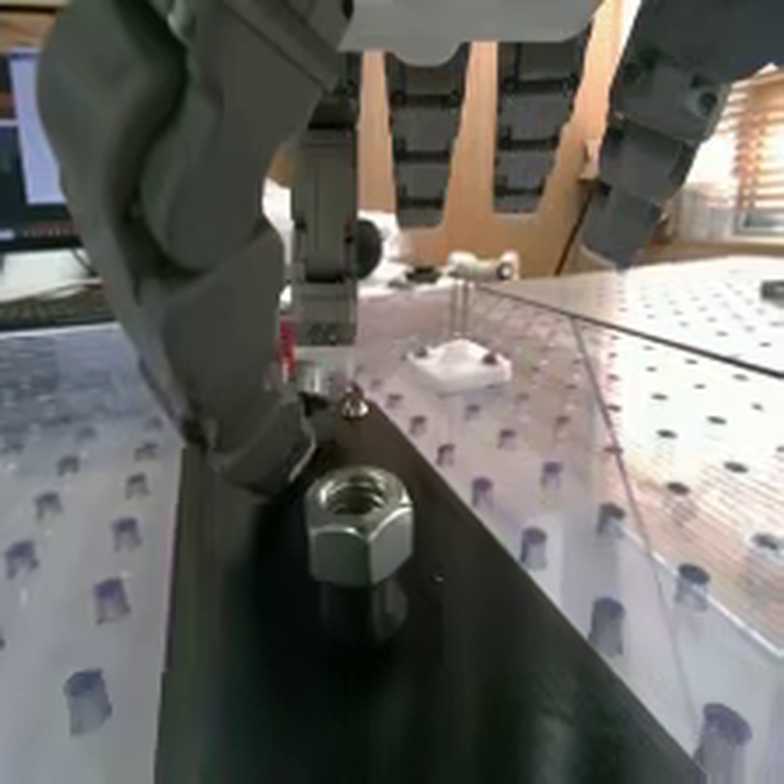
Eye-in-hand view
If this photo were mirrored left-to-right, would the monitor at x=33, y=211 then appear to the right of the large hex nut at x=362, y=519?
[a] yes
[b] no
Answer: a
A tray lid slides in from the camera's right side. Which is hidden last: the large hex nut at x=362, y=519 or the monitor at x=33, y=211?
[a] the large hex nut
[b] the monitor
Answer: b
